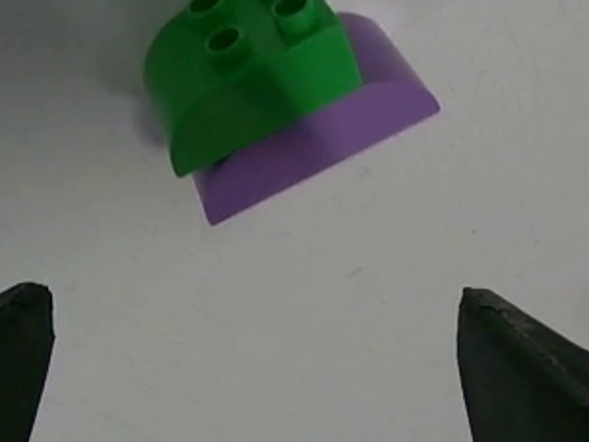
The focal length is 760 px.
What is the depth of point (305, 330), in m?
0.29
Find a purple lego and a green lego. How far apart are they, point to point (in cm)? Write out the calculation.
Purple lego: at (394, 101), depth ≈ 18.1 cm
Green lego: at (256, 55), depth ≈ 16.4 cm
Difference across the image ≈ 3.3 cm
Depth difference = 18.1 - 16.4 = 1.7 cm
Total distance = sqrt(difference across the image^2 + depth difference^2) = sqrt(3.3^2 + 1.7^2) = 3.7 cm
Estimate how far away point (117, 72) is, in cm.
18.9
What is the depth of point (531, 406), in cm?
10.3
